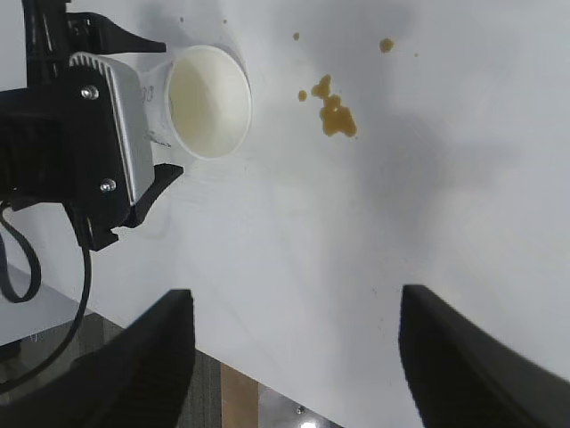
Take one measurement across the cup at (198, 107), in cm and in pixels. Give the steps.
Real size ≈ 10.0 cm
Edges: (187, 48), (208, 158)
Size in the image = √((208 - 187)² + (158 - 48)²) = 112 px
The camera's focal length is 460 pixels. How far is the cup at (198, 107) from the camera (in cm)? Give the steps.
Distance from the camera = focal length × real size / size in the image = 460 × 10.0 / 112 = 41.1 cm
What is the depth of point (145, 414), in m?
0.087
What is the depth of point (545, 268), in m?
0.271
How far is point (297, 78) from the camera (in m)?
0.357
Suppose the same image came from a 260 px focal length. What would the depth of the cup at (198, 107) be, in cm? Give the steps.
Distance from the camera = focal length × real size / size in the image = 260 × 10.0 / 112 = 23.2 cm
